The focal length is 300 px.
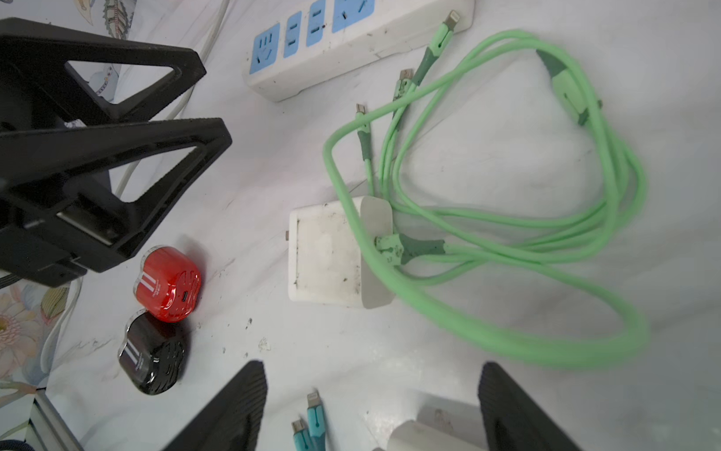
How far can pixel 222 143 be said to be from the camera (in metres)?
0.150

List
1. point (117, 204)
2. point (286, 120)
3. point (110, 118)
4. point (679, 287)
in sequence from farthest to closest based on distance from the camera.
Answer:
point (286, 120) → point (110, 118) → point (117, 204) → point (679, 287)

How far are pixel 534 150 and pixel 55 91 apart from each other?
0.796 ft

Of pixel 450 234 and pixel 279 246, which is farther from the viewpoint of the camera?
pixel 279 246

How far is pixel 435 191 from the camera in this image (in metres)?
0.167

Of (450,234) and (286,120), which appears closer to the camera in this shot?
(450,234)

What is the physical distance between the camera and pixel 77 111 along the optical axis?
0.544ft

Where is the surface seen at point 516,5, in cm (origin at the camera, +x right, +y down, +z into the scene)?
(8.5, -11.2, 15.5)

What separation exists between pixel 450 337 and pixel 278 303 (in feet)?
0.434

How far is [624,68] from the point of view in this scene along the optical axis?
0.124 metres

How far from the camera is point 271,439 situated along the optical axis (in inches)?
8.33

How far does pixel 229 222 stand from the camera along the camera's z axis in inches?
11.06

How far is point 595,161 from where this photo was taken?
0.413 ft

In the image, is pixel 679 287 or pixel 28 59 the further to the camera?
pixel 28 59

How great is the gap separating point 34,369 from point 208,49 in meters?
0.574

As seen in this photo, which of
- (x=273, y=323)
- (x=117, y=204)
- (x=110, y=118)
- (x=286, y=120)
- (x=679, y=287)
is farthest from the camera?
(x=286, y=120)

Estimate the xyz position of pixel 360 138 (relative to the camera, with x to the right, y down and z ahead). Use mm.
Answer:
(0, -55, 198)

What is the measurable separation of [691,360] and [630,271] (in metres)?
0.032

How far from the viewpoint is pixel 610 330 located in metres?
0.117

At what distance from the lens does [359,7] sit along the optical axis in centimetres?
18.8

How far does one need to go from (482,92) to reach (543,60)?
0.099ft

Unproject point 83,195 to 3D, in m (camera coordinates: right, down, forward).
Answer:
(-0.115, -0.012, 0.128)

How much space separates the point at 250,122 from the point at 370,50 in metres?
0.145
